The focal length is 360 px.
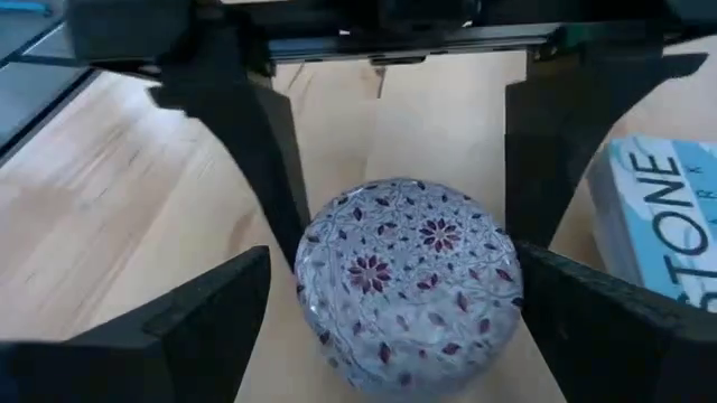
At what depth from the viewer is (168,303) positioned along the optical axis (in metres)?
0.067

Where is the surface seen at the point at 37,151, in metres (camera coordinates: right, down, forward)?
(-0.168, -0.025, 0.188)

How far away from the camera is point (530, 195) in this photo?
0.126 metres

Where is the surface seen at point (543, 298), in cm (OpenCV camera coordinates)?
(4.5, 2.4, 8.6)

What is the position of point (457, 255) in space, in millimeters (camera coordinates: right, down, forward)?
(25, 14, 90)

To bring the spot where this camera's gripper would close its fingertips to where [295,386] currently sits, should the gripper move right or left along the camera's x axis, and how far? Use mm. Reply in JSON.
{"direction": "left", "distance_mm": 30}

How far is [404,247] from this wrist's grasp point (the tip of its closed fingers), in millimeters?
19

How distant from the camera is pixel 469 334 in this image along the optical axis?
0.082 meters

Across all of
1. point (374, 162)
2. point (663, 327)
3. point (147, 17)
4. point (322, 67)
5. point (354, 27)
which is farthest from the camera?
point (322, 67)

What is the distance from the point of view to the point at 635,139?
0.437ft

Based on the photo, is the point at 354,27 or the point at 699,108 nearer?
the point at 354,27

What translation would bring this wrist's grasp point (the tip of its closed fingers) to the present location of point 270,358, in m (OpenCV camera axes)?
(-0.039, 0.034, 0.011)

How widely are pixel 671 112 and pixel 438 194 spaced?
173mm

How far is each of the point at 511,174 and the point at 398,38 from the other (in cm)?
6.6

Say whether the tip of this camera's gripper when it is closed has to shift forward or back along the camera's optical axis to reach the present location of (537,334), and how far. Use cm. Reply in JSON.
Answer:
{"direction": "back", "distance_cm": 2.0}

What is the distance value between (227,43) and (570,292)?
9.9 cm

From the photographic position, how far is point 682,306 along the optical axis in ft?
0.222

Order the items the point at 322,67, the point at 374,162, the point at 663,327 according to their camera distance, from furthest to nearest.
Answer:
the point at 322,67
the point at 374,162
the point at 663,327

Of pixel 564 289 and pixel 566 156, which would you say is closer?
pixel 564 289

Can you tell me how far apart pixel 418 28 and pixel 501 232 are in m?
0.060

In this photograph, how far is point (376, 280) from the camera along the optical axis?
8.8cm

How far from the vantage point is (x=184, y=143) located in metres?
0.188

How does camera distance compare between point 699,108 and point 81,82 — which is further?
point 81,82

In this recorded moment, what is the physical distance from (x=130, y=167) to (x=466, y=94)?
0.181m

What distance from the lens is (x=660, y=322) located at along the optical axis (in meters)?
0.062

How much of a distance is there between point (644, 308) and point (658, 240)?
0.191 ft

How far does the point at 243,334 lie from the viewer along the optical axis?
85 mm
